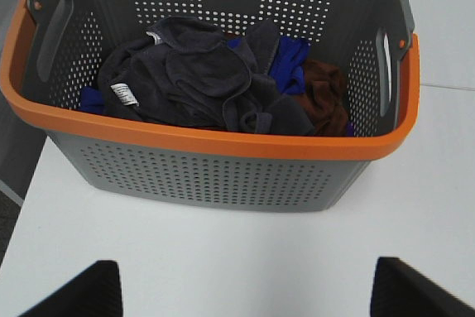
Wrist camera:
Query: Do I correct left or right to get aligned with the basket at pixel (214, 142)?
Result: left
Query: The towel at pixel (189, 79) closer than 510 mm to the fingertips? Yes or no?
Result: Yes.
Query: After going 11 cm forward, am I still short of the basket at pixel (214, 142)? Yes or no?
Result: Yes.
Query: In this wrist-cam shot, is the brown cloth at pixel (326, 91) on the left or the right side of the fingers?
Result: right
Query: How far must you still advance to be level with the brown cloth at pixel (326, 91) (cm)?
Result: 41.2
